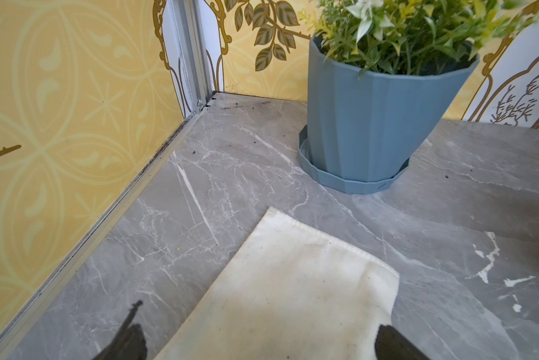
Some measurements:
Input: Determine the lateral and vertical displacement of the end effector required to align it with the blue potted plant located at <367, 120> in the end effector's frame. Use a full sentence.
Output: For the TCP to aim directly at the blue potted plant located at <367, 120>, the required in-plane correction is 9.1 centimetres to the right and 5.8 centimetres up.
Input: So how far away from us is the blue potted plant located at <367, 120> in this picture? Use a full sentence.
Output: In camera coordinates, the blue potted plant located at <367, 120> has a depth of 19.5 centimetres.
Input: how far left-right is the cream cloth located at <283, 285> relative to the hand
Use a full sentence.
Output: The left/right displacement of the cream cloth located at <283, 285> relative to the tool tip is 2.1 centimetres to the right.
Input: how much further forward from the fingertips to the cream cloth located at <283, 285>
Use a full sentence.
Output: Looking down the gripper's axis, the fingertips are behind the cream cloth located at <283, 285> by 8.2 centimetres.
